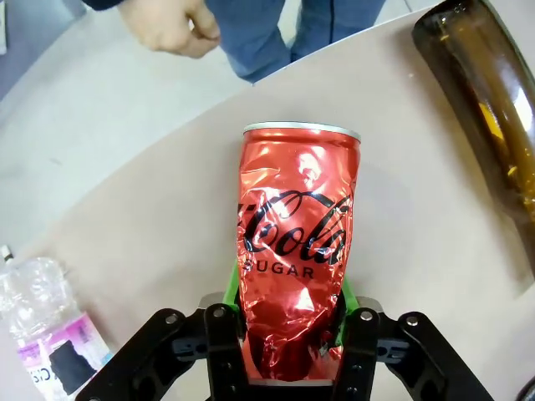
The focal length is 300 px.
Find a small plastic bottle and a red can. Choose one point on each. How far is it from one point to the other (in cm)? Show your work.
Small plastic bottle: at (62, 348), depth ~ 12.5 cm
Red can: at (298, 166), depth ~ 10.9 cm
Gap across the image ~ 15.4 cm
Depth gap = 12.5 - 10.9 = 1.6 cm
Total distance = sqrt(gap across the image**2 + depth gap**2) = sqrt(15.4**2 + 1.6**2) = 15.5 cm
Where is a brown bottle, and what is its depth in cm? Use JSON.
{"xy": [466, 46], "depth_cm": 10.7}
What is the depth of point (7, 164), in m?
1.067
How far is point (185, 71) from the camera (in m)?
0.999
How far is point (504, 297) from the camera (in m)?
0.154
